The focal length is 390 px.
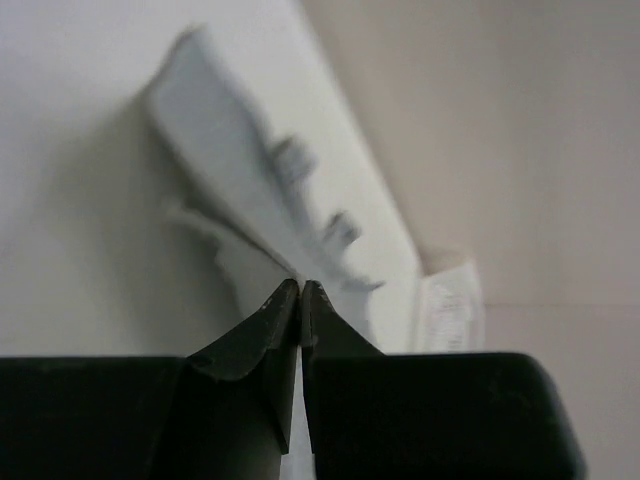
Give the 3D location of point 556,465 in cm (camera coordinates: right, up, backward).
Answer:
(1.8, -1.6, -2.9)

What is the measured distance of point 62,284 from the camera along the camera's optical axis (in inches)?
9.05

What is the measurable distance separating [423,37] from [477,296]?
2.270 ft

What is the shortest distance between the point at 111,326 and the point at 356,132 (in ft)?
1.618

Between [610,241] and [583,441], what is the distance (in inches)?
16.03

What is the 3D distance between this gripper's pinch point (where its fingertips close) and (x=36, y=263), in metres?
0.167

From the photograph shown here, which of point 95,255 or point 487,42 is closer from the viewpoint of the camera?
point 95,255

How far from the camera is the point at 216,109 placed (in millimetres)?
336

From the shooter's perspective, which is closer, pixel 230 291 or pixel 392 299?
pixel 230 291

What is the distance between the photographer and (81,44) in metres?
0.251

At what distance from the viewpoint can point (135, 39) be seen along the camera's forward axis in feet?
0.940

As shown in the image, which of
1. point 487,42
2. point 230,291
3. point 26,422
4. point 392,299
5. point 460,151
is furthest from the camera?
point 392,299

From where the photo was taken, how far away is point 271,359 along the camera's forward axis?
0.078 meters

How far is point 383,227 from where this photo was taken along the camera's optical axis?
2.323 feet

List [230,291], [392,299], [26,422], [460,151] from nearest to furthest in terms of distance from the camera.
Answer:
[26,422], [230,291], [460,151], [392,299]

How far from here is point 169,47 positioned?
313 millimetres

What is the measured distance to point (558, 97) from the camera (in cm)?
52.9

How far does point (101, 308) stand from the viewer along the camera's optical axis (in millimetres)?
249

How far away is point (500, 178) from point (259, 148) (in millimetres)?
479

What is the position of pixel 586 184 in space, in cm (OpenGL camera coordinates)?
(45.0, 10.0, -63.4)

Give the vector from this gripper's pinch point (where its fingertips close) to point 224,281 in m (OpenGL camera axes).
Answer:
(-0.072, -0.015, -0.192)

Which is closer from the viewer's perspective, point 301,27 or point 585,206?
point 301,27

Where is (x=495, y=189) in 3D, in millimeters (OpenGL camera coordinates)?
(329, 101, -697)

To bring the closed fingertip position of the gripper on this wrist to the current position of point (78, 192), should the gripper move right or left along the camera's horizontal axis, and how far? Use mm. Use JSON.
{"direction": "left", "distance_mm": 142}

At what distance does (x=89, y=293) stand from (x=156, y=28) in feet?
0.691

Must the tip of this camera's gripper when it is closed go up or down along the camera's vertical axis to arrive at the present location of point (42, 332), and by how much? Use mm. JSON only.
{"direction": "down", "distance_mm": 33}

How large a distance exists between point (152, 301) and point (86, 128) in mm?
124
